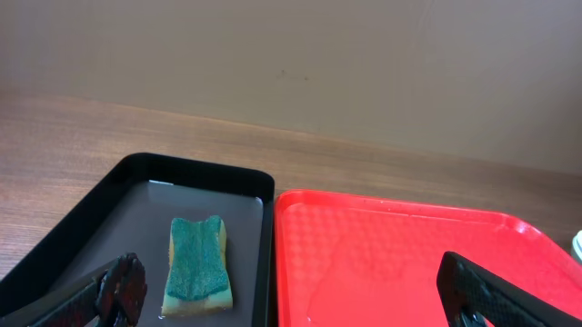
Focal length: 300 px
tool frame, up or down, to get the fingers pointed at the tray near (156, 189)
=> Down.
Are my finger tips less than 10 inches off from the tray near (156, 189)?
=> No.
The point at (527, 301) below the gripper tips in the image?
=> Yes.
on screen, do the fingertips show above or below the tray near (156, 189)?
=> Below.
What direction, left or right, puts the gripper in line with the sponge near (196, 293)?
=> Left.
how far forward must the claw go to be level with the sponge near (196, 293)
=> 9.5 centimeters.
